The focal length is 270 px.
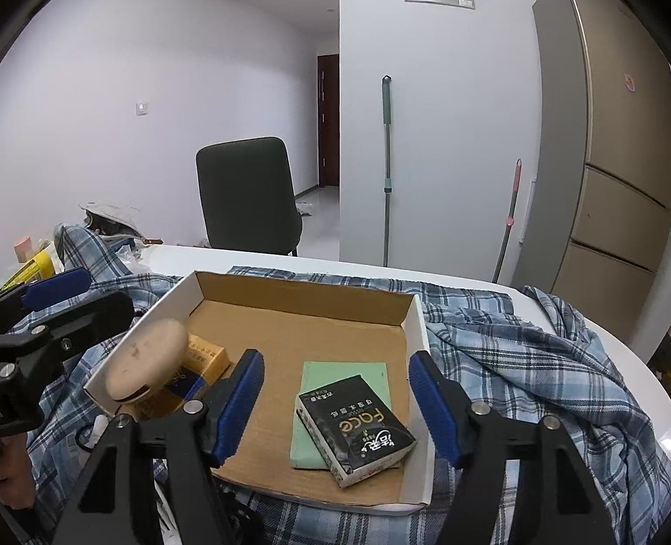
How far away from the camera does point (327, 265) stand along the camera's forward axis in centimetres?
37.5

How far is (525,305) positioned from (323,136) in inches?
157.65

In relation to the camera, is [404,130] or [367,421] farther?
[404,130]

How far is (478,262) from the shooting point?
122.8 centimetres

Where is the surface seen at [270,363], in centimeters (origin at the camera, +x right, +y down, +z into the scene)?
(-5.5, 7.8, 21.5)

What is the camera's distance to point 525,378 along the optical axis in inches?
6.84

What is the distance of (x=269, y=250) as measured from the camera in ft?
3.72

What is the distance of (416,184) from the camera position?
1.17 meters

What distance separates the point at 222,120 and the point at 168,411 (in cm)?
245.1

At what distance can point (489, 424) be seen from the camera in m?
0.06

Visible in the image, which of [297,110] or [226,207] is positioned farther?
[297,110]

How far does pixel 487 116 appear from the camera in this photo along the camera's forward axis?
892mm

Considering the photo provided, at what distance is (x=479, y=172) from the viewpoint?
3.385 feet

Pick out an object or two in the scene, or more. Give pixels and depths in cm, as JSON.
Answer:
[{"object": "shallow cardboard box", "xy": [416, 333], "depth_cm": 20.7}, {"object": "blue plaid shirt", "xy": [531, 355], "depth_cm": 18.2}, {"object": "black tissue pack", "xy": [357, 429], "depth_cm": 13.3}, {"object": "green cloth", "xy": [333, 372], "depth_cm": 20.5}]

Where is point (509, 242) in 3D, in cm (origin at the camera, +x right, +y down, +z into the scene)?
(85.6, -15.9, 111.8)

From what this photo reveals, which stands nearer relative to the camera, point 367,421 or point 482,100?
point 367,421

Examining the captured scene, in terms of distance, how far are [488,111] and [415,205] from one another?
59.6 centimetres

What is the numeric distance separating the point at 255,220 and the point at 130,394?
97.5 centimetres
